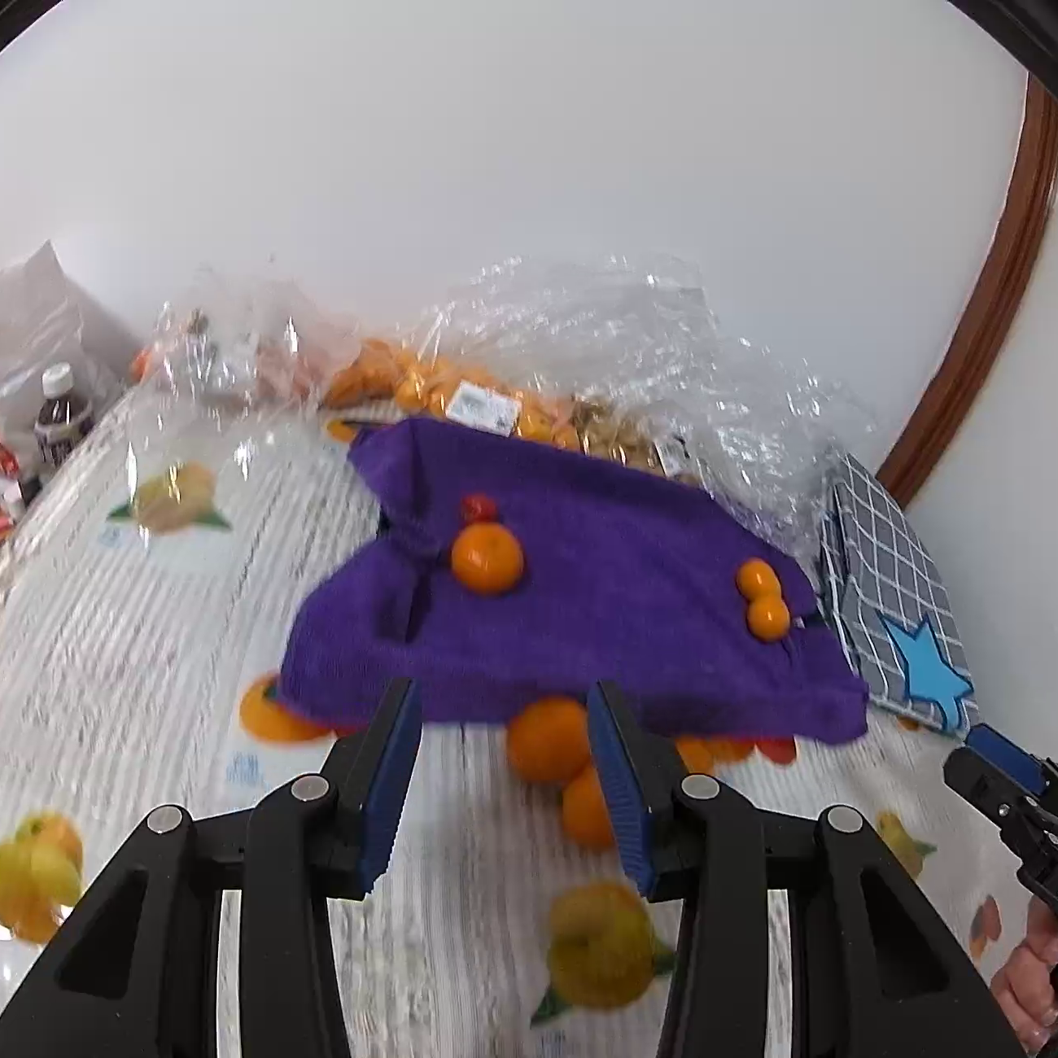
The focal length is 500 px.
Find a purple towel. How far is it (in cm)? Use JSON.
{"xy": [594, 587], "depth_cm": 32.6}
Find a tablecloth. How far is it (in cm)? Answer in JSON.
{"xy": [106, 652], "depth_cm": 18.8}
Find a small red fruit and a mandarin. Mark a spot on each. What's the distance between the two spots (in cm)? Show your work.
Small red fruit: at (478, 508), depth ≈ 32.1 cm
Mandarin: at (486, 558), depth ≈ 27.6 cm
Offset across the image ≈ 3.4 cm
Depth offset = 32.1 − 27.6 = 4.5 cm
Straight-line distance = √(offset across the image² + depth offset²) = √(3.4² + 4.5²) = 5.6 cm
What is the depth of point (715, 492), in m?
0.405
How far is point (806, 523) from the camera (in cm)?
40.3
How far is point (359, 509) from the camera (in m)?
0.318
